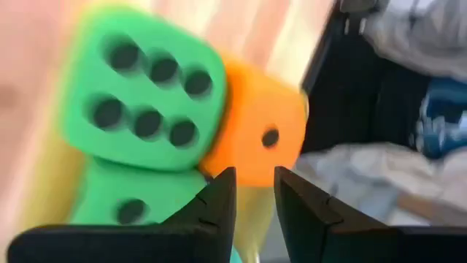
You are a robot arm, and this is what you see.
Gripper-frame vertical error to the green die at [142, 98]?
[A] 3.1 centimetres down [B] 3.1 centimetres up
B
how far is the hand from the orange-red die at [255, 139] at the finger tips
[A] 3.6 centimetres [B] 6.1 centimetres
B
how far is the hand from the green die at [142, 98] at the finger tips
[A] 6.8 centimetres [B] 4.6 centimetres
A
